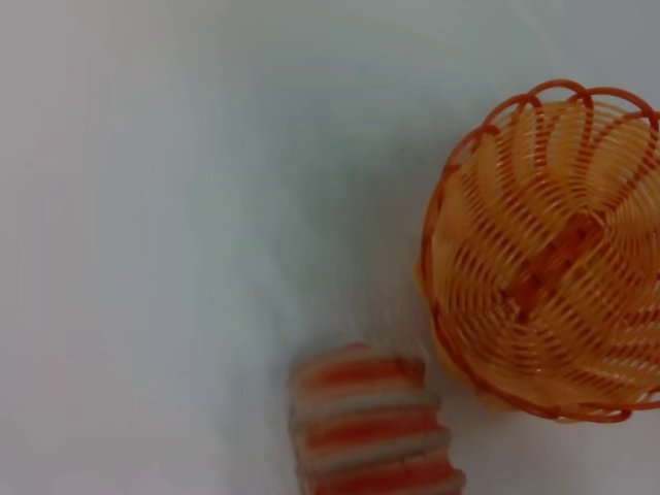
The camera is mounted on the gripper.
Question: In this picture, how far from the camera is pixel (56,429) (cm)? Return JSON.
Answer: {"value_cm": 22.2}

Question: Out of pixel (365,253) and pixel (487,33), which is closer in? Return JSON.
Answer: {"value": "pixel (365,253)"}

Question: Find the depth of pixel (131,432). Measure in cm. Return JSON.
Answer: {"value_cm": 22.8}

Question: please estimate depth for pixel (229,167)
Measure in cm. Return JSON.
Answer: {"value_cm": 28.5}

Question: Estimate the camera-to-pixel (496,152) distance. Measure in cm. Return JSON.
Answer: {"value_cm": 28.5}

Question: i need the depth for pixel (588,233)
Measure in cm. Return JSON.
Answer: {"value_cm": 30.4}

